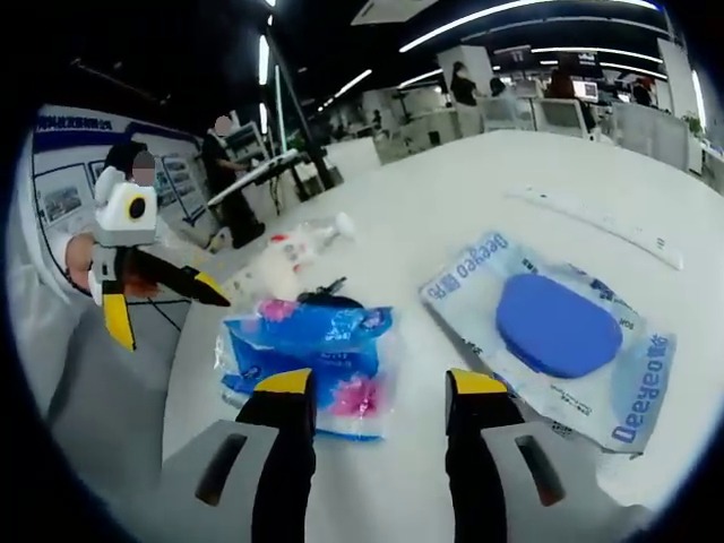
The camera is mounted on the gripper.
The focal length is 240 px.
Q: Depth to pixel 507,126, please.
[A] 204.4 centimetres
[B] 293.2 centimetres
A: [A] 204.4 centimetres
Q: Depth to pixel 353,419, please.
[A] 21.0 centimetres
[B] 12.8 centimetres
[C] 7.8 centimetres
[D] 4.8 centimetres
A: [B] 12.8 centimetres
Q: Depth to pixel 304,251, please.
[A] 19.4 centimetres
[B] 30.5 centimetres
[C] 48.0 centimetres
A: [B] 30.5 centimetres
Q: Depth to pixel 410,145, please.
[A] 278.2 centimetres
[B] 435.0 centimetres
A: [B] 435.0 centimetres
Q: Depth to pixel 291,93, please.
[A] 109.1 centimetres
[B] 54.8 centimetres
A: [B] 54.8 centimetres
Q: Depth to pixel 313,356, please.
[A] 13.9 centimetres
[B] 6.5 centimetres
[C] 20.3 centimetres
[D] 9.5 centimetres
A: [A] 13.9 centimetres
